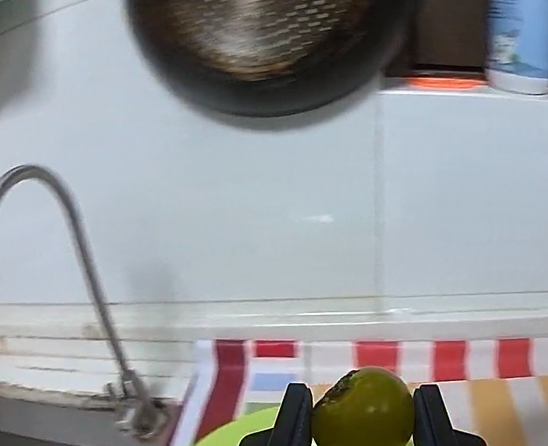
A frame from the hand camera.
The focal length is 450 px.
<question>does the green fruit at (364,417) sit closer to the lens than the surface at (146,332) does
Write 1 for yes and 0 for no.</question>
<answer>1</answer>
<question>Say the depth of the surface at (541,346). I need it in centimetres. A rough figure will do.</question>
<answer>36</answer>
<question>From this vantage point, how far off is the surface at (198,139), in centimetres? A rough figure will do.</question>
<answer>37</answer>
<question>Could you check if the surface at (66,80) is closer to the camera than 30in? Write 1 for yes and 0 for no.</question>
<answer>1</answer>
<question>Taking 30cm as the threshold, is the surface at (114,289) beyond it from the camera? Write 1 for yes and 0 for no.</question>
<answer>1</answer>
